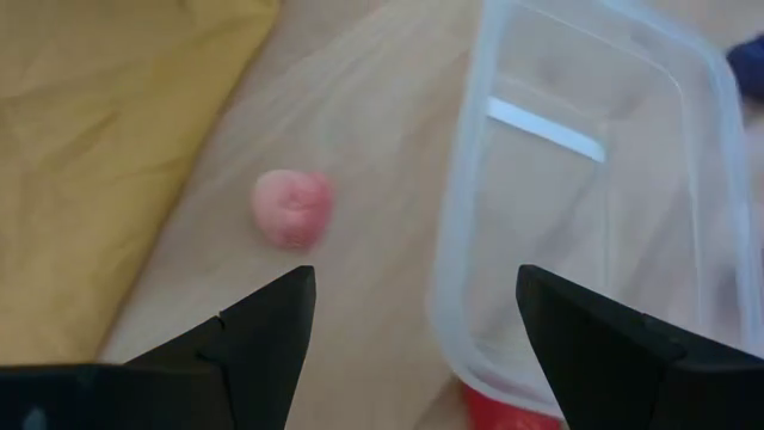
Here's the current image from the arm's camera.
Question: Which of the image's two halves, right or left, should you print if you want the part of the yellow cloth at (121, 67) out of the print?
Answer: right

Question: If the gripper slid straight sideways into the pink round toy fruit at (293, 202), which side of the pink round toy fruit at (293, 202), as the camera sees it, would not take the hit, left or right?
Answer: left

